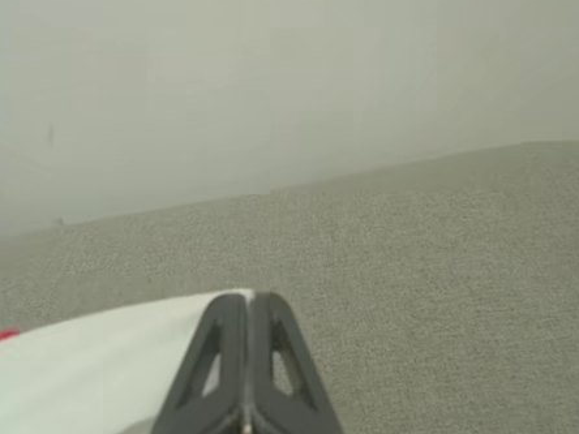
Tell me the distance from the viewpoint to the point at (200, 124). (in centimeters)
Around 56.6 cm.
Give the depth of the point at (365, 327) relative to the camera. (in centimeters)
Around 31.1 cm.
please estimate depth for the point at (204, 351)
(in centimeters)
Around 8.9 cm.
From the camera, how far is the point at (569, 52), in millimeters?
Around 556 mm.
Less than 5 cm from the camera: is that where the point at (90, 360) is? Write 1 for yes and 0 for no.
0
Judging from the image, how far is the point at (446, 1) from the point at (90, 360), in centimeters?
Around 48.4 cm.
